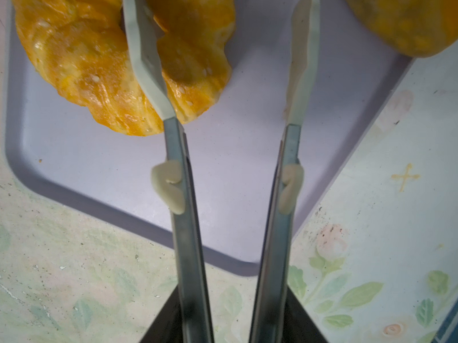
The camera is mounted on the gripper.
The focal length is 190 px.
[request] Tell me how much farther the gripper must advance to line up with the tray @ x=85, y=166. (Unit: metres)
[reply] roughly 0.106 m
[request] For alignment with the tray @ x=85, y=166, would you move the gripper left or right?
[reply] left
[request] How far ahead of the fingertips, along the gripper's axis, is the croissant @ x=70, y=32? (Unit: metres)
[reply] roughly 0.068 m
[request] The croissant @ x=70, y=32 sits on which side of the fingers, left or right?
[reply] left
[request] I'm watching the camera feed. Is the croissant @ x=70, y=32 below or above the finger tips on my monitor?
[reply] above
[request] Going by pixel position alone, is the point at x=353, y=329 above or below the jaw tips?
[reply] below
